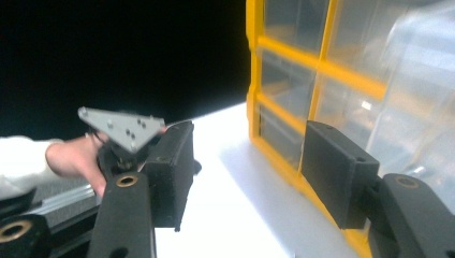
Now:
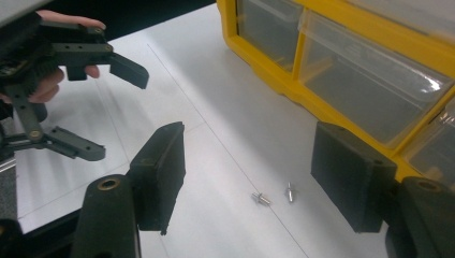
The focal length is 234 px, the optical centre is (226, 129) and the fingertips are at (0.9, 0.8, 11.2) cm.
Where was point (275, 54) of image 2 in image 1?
[286, 153]
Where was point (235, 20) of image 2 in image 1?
[258, 126]
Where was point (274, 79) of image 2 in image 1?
[285, 173]
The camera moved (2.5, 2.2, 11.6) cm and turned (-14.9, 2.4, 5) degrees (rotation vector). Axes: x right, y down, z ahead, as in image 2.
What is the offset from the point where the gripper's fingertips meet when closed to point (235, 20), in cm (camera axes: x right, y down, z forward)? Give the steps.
Match in image 1: (258, 126)
Lens distortion: small
Corrected for the turn = (258, 126) rotated by (14.9, -2.4, -5) degrees = (246, 61)
Parallax in y = 61 − 20 = 41 px
Pixels from centre = 61 − 129 = -68 px
Depth = (focal length × move down − pixels from centre × move ahead) ÷ parallax = (234 × 2.2 − (-68) × 11.6) ÷ 41 = (514.8 − (-788.8)) ÷ 41 = 1303.6 ÷ 41 = 31.8 cm
Right of the camera = (x − centre x) × depth ÷ focal length = (235 − 226) × 31.8 ÷ 234 = 1.2 cm
Down from the camera = (y − centre y) × depth ÷ focal length = (20 − 129) × 31.8 ÷ 234 = -14.8 cm
Offset = (right, down, depth) − fingertips = (1.2, -14.8, 31.8) − (0.9, 0.8, 11.2) = (0.3, -15.6, 20.6) cm
Between the fingers? no
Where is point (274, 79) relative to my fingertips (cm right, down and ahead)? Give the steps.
Match in image 1: (285, 173)
Lens distortion: small
Corrected for the turn = (285, 173) rotated by (14.9, -2.4, -5) degrees = (275, 107)
Parallax in y = 107 − 79 = 28 px
Pixels from centre = 107 − 129 = -22 px
Depth = (focal length × move down − pixels from centre × move ahead) ÷ parallax = (234 × 2.2 − (-22) × 11.6) ÷ 28 = (514.8 − (-255.2)) ÷ 28 = 770 ÷ 28 = 27.5 cm
Right of the camera = (x − centre x) × depth ÷ focal length = (274 − 226) × 27.5 ÷ 234 = 5.6 cm
Down from the camera = (y − centre y) × depth ÷ focal length = (79 − 129) × 27.5 ÷ 234 = -5.9 cm
Offset = (right, down, depth) − fingertips = (5.6, -5.9, 27.5) − (0.9, 0.8, 11.2) = (4.7, -6.7, 16.3) cm
Between the fingers? no
